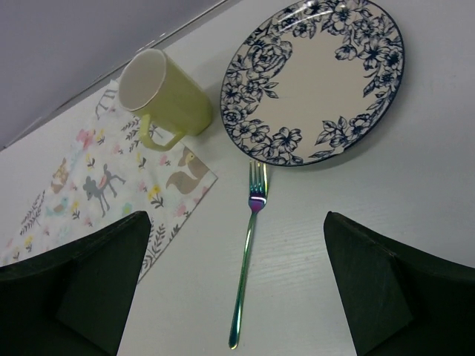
> Which vertical edge of the picture, left or right, is nearest to the yellow-green mug?
Left
> To grab the yellow-green mug, should the gripper move toward the right or left side of the image?
Left
